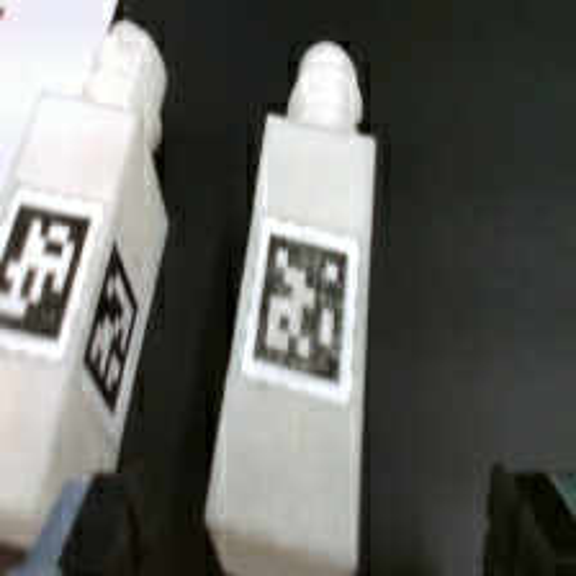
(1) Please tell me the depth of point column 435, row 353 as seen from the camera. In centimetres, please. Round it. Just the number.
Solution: 12
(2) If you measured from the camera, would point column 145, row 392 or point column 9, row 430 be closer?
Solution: point column 9, row 430
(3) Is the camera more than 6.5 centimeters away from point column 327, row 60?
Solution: yes
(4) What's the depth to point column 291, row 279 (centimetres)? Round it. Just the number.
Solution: 9
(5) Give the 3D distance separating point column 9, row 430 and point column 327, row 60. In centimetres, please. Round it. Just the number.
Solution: 10
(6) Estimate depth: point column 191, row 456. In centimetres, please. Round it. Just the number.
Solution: 11
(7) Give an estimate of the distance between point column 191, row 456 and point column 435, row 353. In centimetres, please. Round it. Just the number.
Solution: 7
